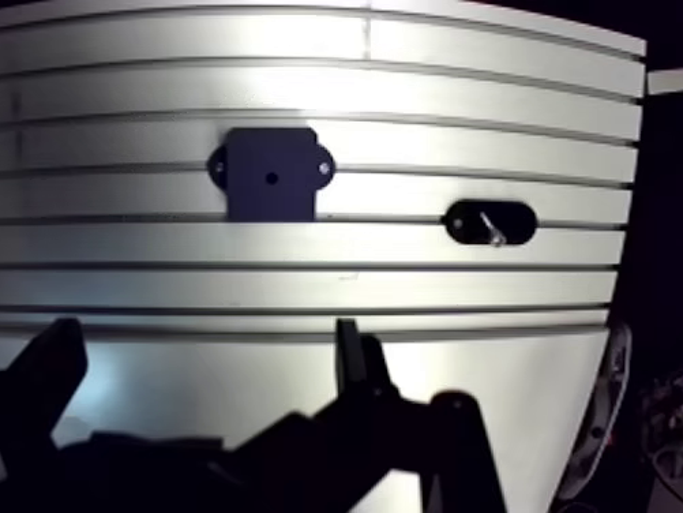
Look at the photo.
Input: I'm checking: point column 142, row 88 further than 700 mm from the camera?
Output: no
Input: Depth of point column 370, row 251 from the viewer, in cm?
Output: about 52.7 cm
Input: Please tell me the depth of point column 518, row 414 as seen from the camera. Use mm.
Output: about 608 mm
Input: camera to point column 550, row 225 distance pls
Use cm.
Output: about 55.1 cm
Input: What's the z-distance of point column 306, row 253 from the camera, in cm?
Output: about 51.9 cm
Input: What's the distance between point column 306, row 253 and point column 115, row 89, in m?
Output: about 0.247 m
